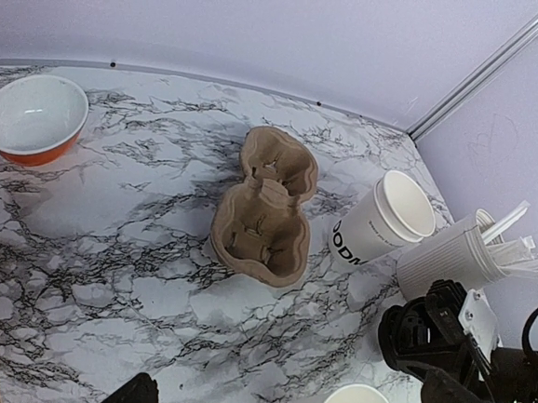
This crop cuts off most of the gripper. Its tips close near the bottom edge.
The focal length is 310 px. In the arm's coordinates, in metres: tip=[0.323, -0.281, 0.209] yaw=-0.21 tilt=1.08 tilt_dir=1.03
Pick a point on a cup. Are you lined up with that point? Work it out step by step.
Cup: pixel (393, 218)
Spot straight below the gripper: (173, 394)
Gap right in the image ≈ 0.178 m
Gap up in the image ≈ 0.175 m
Image right, in the arm's axes = (cos(yaw), sin(yaw)) = (cos(-0.21), sin(-0.21)) = (0.978, -0.208)
Image up, in the arm's axes = (-sin(yaw), cos(yaw)) = (0.208, 0.978)
Move = gap right × image right + gap up × image up = 0.178 × (0.978, -0.208) + 0.175 × (0.208, 0.978) = (0.210, 0.134) m
Target = tip + move = (0.323, -0.281) + (0.210, 0.134) = (0.533, -0.147) m
Distance to move = √(0.210² + 0.134²) = 0.249 m
Lined up (within 0.02 m)? 0.249 ≥ 0.02, so no
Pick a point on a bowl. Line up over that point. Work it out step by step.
Bowl: pixel (34, 116)
Spot straight below the gripper: (173, 394)
Gap right in the image ≈ -0.219 m
Gap up in the image ≈ 0.241 m
Image right, in the arm's axes = (cos(yaw), sin(yaw)) = (cos(-0.21), sin(-0.21)) = (0.978, -0.208)
Image up, in the arm's axes = (-sin(yaw), cos(yaw)) = (0.208, 0.978)
Move = gap right × image right + gap up × image up = -0.219 × (0.978, -0.208) + 0.241 × (0.208, 0.978) = (-0.164, 0.281) m
Target = tip + move = (0.323, -0.281) + (-0.164, 0.281) = (0.159, 0.000) m
Distance to move = √((-0.164)² + 0.281²) = 0.325 m
Lined up before moving (within 0.02 m)? 0.325 ≥ 0.02, so no
